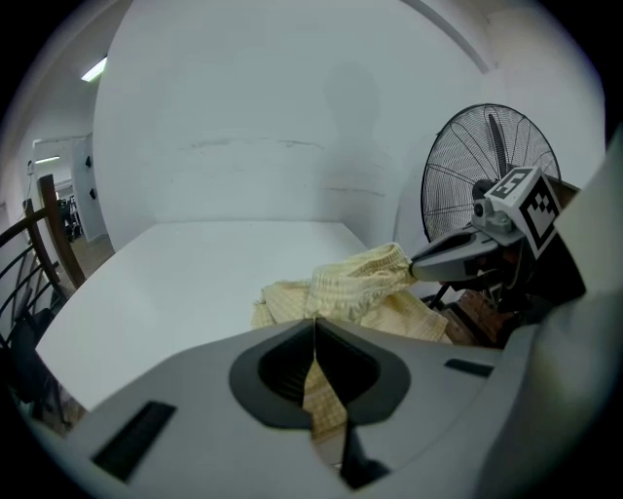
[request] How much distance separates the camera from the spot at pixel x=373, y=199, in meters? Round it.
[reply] 0.59 m
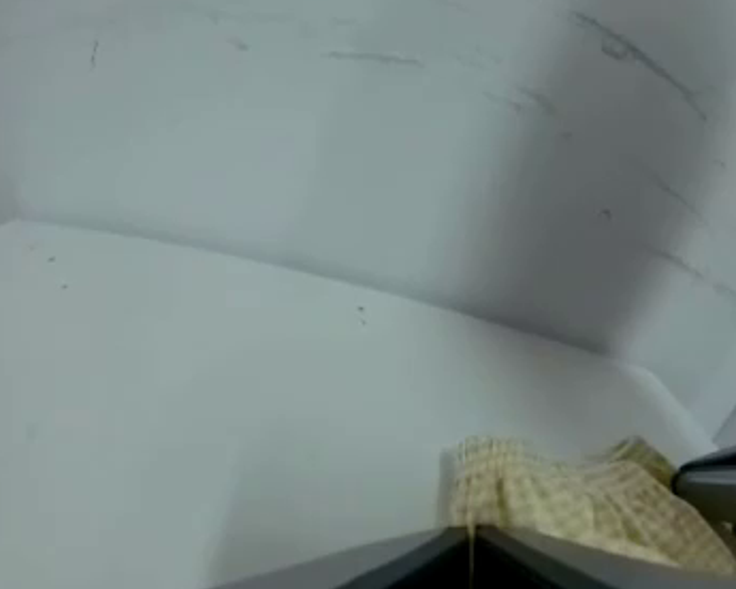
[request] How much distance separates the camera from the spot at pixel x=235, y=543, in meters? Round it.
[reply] 0.11 m
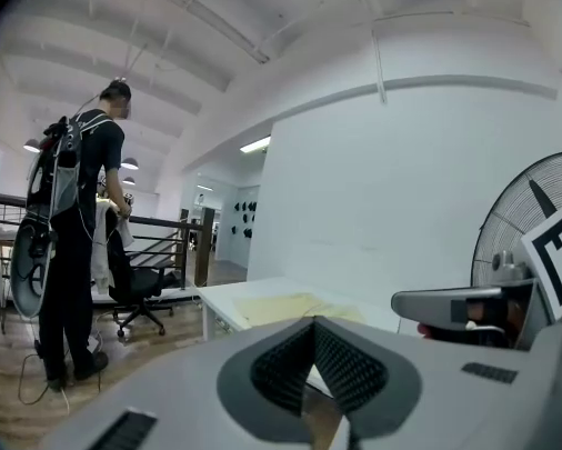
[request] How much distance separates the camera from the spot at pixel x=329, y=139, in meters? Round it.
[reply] 1.10 m
